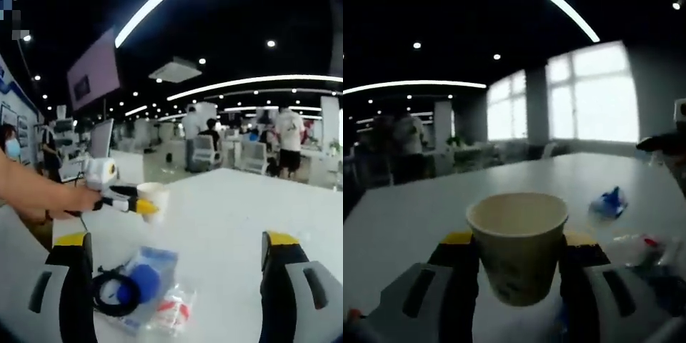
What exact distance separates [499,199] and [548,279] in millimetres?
76

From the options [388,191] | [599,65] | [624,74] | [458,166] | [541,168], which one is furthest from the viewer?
[458,166]

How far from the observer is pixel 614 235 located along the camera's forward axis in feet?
0.893

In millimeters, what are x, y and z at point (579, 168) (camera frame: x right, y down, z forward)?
(447, -16, 974)

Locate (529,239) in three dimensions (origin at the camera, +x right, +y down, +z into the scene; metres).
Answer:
(0.007, 0.034, 0.071)

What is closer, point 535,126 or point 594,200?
point 594,200

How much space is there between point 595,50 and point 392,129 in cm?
374.8

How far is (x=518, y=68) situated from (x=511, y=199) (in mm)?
4035

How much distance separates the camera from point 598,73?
186.7 centimetres

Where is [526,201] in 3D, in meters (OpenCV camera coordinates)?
(0.009, 0.024, 0.121)

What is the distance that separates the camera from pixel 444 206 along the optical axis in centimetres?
46.9

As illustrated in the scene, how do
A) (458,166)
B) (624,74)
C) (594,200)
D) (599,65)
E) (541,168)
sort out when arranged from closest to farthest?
(594,200) → (541,168) → (624,74) → (599,65) → (458,166)

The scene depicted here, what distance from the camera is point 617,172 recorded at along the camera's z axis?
821 millimetres

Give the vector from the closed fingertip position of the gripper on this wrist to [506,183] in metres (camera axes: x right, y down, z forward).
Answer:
(-0.039, 0.009, 0.600)

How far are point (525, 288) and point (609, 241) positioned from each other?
0.272 m

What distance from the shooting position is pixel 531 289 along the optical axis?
0.085 m

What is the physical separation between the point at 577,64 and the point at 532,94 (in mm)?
1270

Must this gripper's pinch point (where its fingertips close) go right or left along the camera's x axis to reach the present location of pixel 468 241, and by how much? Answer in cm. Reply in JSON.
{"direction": "left", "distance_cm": 3.1}

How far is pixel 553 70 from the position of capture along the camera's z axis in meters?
2.512

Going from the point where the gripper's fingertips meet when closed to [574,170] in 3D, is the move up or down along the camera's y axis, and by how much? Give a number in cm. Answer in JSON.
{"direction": "up", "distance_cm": 5.3}

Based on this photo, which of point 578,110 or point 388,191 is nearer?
point 388,191

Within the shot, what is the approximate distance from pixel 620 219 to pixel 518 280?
38.7 centimetres

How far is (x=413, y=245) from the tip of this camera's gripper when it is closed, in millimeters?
289

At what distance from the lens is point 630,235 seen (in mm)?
255

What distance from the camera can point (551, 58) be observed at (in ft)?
8.070

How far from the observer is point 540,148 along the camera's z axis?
2726 millimetres

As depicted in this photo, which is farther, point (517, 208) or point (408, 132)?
point (408, 132)
